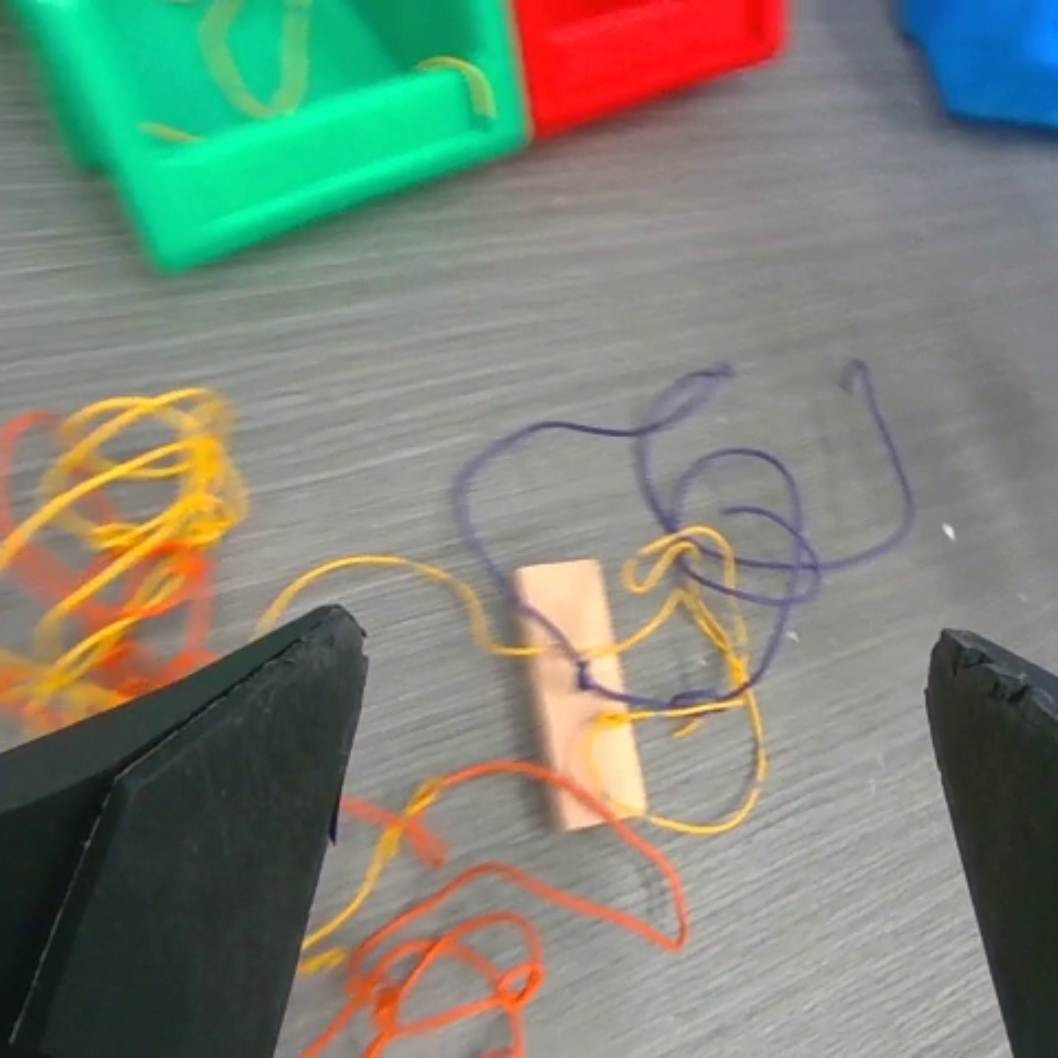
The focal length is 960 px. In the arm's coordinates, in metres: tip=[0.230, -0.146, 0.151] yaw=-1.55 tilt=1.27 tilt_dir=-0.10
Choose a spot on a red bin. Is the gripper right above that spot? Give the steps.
Red bin: pixel (613, 54)
Where the gripper would land: (483, 765)
Gap right in the picture ~ 0.020 m
Gap up in the picture ~ 0.226 m
Picture right, in the arm's axes = (cos(yaw), sin(yaw)) = (cos(-1.55), sin(-1.55)) = (0.021, -1.000)
Picture up, in the arm's axes = (-sin(yaw), cos(yaw)) = (1.000, 0.021)
Move = gap right * picture right + gap up * picture up = 0.020 * (0.021, -1.000) + 0.226 * (1.000, 0.021) = (0.226, -0.015) m
New position = tip + move = (0.230, -0.146) + (0.226, -0.015) = (0.456, -0.161) m
Length of the move = sqrt(0.226**2 + (-0.015)**2) = 0.226 m
Lined up (within 0.02 m)? 0.226 >= 0.02, so no
